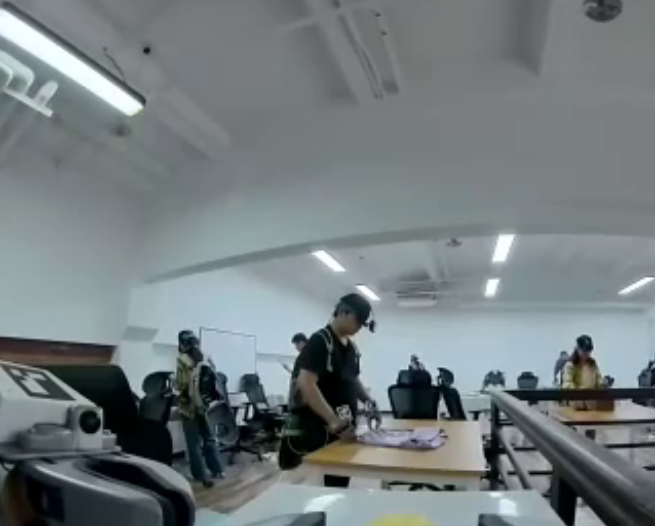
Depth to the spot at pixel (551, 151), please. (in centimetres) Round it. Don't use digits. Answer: One hundred ninety-four centimetres
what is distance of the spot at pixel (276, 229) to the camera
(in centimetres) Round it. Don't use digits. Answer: Two hundred sixty-eight centimetres
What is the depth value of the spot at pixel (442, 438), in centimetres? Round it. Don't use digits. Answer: One hundred forty-four centimetres
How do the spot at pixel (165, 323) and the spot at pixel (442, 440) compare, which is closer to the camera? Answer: The spot at pixel (442, 440)
